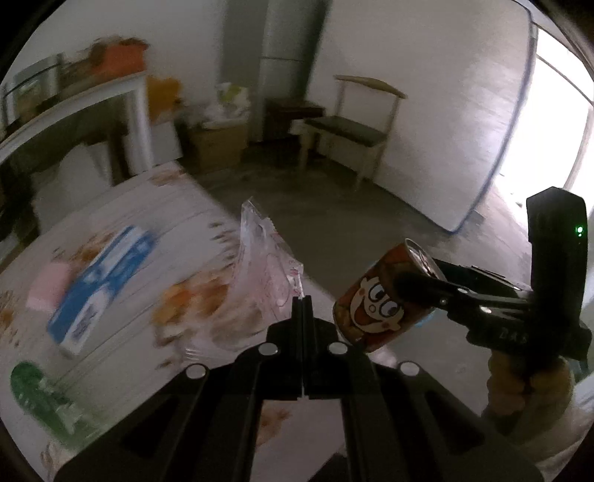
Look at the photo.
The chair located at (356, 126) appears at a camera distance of 43.3 inches.
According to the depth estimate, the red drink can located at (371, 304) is 6.3 inches from the camera.
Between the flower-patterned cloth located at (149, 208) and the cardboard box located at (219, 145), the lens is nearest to the flower-patterned cloth.
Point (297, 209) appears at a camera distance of 45.9 inches.
